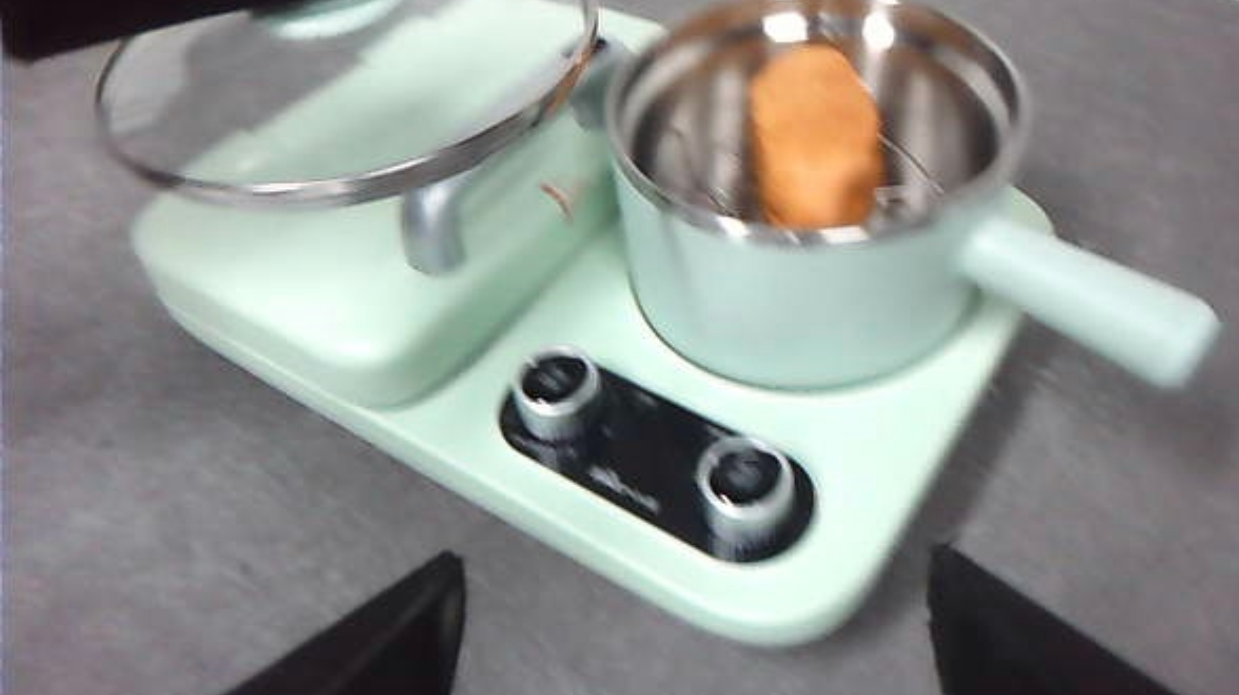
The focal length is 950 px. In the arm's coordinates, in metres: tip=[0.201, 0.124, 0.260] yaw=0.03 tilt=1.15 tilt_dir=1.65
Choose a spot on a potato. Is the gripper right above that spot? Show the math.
Potato: pixel (816, 133)
Spot straight below the gripper: below the picture
Error right in the picture ~ 0.037 m
Error up in the picture ~ 0.243 m
Picture right, in the arm's axes = (cos(yaw), sin(yaw)) = (cos(0.03), sin(0.03)) = (1.000, 0.030)
Picture up, in the arm's axes = (-sin(yaw), cos(yaw)) = (-0.030, 1.000)
Move = error right * picture right + error up * picture up = 0.037 * (1.000, 0.030) + 0.243 * (-0.030, 1.000) = (0.030, 0.244) m
New position = tip + move = (0.201, 0.124) + (0.030, 0.244) = (0.231, 0.368) m
Distance to move = sqrt(0.030**2 + 0.244**2) = 0.246 m
Lined up (within 0.02 m)? 0.246 >= 0.02, so no
